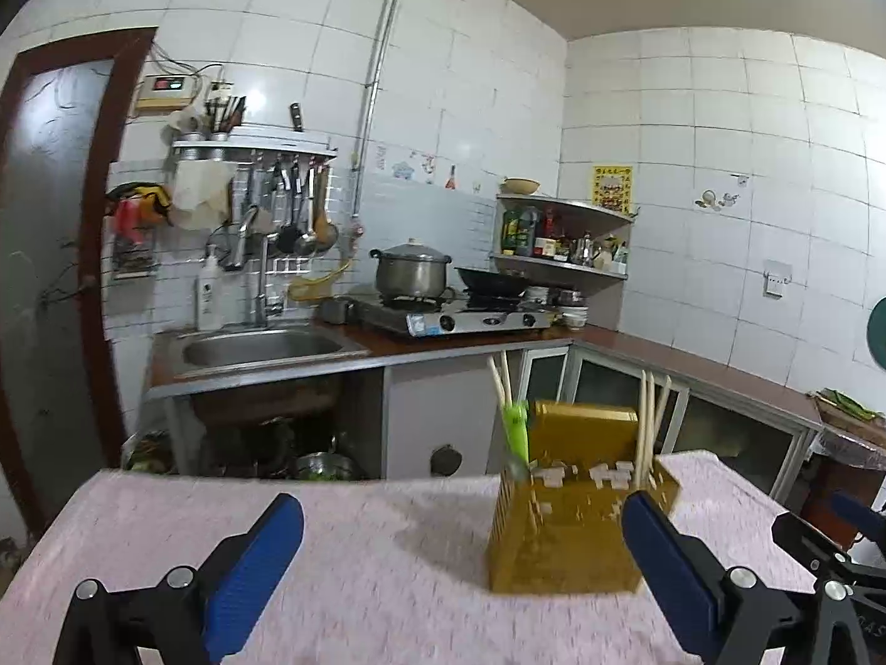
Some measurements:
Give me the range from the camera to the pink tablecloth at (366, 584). Roughly 0.314 m
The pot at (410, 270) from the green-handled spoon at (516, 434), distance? Roughly 1.010 m
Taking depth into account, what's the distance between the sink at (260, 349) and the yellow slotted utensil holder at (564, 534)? Roughly 0.983 m
